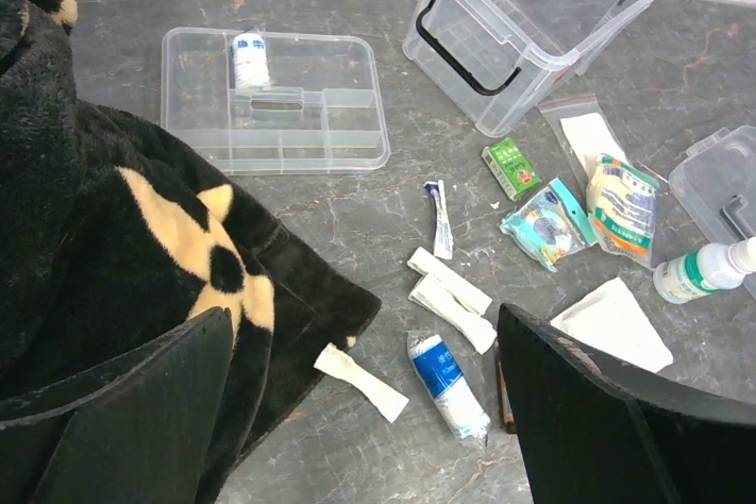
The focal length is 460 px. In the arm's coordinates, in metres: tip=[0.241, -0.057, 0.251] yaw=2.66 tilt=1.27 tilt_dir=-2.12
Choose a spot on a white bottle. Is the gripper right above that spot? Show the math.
White bottle: pixel (710, 270)
Going straight down, the gripper lands at: (303, 389)
Gap right in the image ~ 0.367 m
Gap up in the image ~ 0.104 m
Image right, in the arm's axes = (cos(yaw), sin(yaw)) = (cos(2.66), sin(2.66)) = (-0.886, 0.463)
Image up, in the arm's axes = (-sin(yaw), cos(yaw)) = (-0.463, -0.886)
Move = gap right * image right + gap up * image up = 0.367 * (-0.886, 0.463) + 0.104 * (-0.463, -0.886) = (-0.373, 0.078) m
New position = tip + move = (0.241, -0.057) + (-0.373, 0.078) = (-0.132, 0.021) m
Distance to move = sqrt((-0.373)**2 + 0.078**2) = 0.381 m
Lined up (within 0.02 m)? 0.381 >= 0.02, so no
